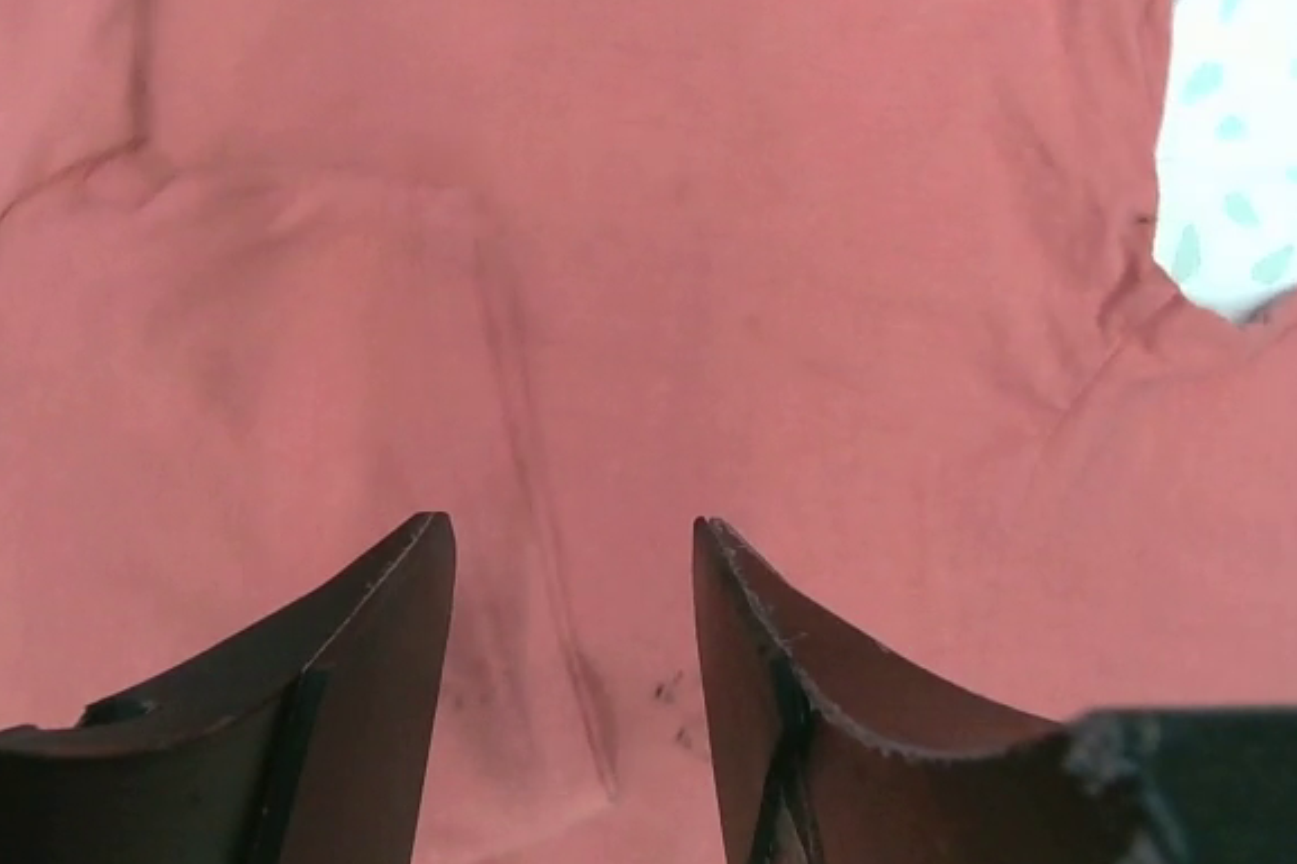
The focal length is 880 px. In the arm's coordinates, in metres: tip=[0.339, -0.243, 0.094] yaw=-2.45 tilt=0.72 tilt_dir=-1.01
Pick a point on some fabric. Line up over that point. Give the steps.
Fabric: pixel (591, 196)
Where the gripper would land: (547, 443)
Offset right in the image ≈ 0.011 m
Offset up in the image ≈ 0.062 m
Image right, in the arm's axes = (cos(yaw), sin(yaw)) = (cos(-2.45), sin(-2.45)) = (-0.770, -0.638)
Image up, in the arm's axes = (-sin(yaw), cos(yaw)) = (0.638, -0.770)
Move = offset right × image right + offset up × image up = 0.011 × (-0.770, -0.638) + 0.062 × (0.638, -0.770) = (0.031, -0.055) m
New position = tip + move = (0.339, -0.243) + (0.031, -0.055) = (0.370, -0.298) m
Distance to move = √(0.031² + (-0.055)²) = 0.063 m
Lined up already (within 0.02 m)? 0.063 ≥ 0.02, so no
